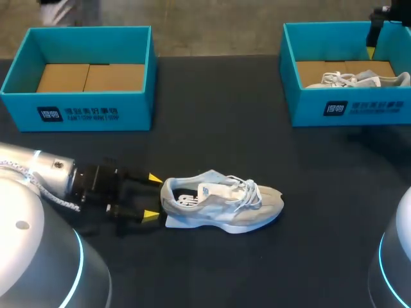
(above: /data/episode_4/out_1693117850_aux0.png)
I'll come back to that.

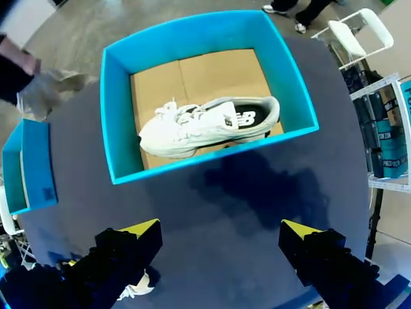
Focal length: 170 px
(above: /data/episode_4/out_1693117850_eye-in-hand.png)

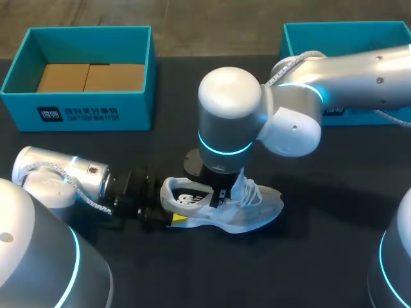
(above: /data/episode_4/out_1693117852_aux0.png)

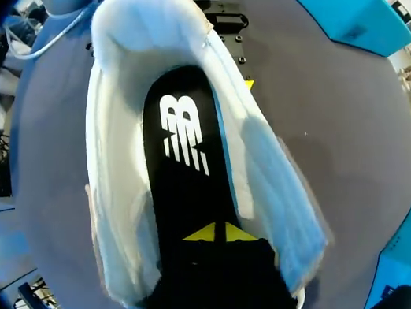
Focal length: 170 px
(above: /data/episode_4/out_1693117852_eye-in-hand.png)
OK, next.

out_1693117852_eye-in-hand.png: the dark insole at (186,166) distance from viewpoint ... 110 millimeters.
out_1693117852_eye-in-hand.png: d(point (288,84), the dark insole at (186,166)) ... 142 millimeters.
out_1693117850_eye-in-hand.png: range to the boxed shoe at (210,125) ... 280 millimeters.
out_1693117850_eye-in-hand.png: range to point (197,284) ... 367 millimeters.
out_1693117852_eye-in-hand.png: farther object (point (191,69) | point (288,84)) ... Point (288,84).
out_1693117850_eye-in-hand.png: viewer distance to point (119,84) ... 331 millimeters.
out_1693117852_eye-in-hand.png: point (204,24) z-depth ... 56 millimeters.
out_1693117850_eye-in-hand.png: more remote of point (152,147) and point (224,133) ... Point (152,147).
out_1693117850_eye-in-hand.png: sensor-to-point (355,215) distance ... 353 millimeters.
